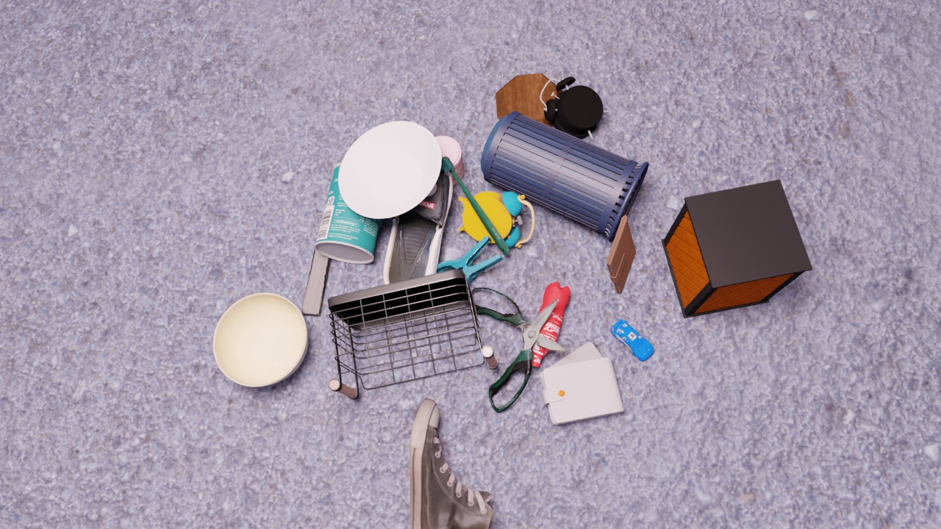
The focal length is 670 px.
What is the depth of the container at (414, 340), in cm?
102.7
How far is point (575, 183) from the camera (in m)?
1.047
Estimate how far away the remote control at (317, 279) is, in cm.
115.4
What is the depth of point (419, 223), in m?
1.075
